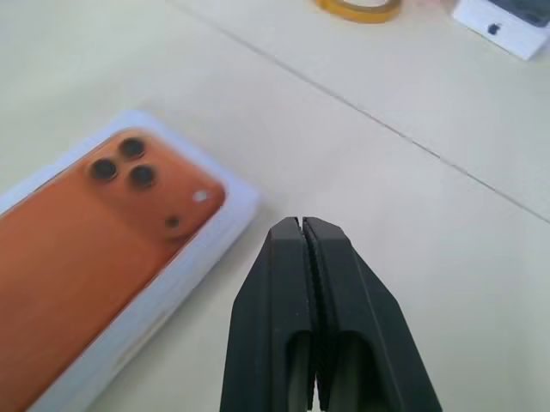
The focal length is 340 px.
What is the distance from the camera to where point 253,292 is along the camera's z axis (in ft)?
0.22

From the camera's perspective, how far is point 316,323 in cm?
6.3

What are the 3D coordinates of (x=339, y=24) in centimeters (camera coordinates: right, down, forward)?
(7.0, -18.2, 33.7)

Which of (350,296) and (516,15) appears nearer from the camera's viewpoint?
(350,296)

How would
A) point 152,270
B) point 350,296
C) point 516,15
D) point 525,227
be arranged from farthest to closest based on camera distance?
1. point 516,15
2. point 525,227
3. point 152,270
4. point 350,296

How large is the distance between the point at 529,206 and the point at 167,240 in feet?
0.85

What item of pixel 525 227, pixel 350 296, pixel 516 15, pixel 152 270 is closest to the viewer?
pixel 350 296

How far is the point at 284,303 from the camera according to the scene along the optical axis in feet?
0.20

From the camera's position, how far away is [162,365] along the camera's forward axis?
14.8 centimetres

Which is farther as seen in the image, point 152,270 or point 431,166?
point 431,166

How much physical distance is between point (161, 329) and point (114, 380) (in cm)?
2.7

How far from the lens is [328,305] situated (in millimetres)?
63

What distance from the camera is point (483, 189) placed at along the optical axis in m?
0.25

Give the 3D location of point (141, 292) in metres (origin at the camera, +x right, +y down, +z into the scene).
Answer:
(-0.056, 0.038, 0.148)

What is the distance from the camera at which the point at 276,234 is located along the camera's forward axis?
0.264 feet

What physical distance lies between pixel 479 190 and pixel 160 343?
23.8 cm

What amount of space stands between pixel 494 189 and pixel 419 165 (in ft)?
0.20

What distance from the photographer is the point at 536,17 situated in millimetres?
363

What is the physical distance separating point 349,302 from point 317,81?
258mm

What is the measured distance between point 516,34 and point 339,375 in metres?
0.45

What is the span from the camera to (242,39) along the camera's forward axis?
11.90 inches

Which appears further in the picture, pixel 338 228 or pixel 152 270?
pixel 152 270

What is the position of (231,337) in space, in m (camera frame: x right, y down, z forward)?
(-0.007, 0.024, 0.061)
